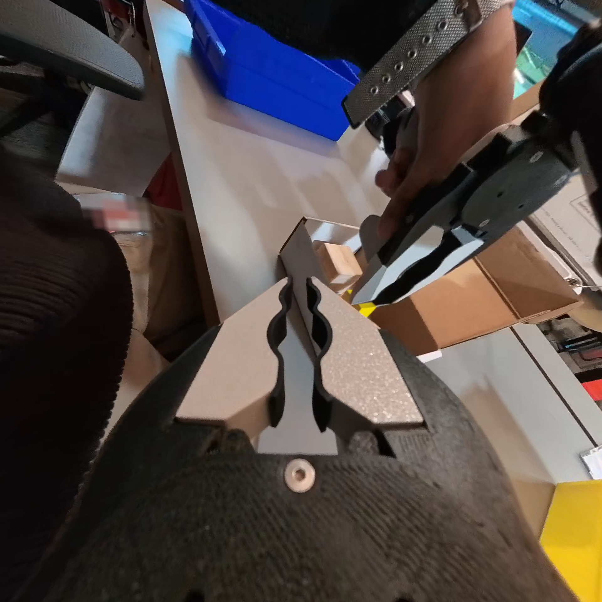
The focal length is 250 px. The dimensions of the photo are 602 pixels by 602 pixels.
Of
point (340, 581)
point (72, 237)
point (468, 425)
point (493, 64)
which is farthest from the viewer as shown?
point (72, 237)

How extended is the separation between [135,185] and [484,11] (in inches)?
34.24

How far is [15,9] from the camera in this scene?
0.213m

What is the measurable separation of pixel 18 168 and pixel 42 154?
117.3cm

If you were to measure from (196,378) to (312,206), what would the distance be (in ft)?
1.108

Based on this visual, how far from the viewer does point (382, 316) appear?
29.0 cm

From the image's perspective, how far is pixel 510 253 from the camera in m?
0.277

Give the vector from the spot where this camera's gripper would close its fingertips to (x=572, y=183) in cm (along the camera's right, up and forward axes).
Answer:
(33.6, 13.1, 16.0)

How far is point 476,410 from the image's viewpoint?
312 millimetres

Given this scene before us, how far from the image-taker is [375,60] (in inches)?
6.36

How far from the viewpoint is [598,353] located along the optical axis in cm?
294.7

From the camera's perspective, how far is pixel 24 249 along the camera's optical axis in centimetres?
13.7

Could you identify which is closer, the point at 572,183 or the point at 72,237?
the point at 72,237

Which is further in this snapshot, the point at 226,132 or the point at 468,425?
the point at 226,132

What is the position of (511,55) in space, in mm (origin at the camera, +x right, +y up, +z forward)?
(116, 135, 139)

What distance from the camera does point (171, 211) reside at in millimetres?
351

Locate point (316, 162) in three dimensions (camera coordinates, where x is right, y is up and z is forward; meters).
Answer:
(0.027, 0.250, 0.454)

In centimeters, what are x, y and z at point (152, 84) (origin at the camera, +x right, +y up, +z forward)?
(-33.9, 49.4, 57.6)

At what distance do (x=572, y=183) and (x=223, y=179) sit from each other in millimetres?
427

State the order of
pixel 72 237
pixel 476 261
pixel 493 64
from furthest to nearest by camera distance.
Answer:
pixel 476 261 → pixel 72 237 → pixel 493 64

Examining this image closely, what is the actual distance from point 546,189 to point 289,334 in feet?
0.655

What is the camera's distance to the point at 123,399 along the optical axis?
207mm

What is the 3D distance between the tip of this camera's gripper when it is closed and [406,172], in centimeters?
11.8

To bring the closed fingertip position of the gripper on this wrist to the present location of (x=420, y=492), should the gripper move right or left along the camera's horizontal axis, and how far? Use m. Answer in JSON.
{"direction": "right", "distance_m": 0.023}

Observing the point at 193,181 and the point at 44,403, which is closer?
the point at 44,403

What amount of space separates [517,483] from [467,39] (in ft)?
1.320

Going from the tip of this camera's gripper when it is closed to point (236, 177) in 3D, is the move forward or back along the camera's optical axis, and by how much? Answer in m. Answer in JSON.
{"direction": "forward", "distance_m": 0.156}
